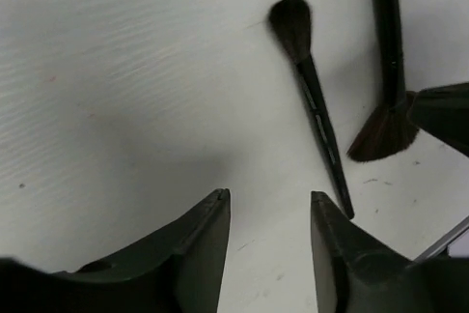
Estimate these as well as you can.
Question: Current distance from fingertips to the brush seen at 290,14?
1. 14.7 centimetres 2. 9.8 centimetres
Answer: 2

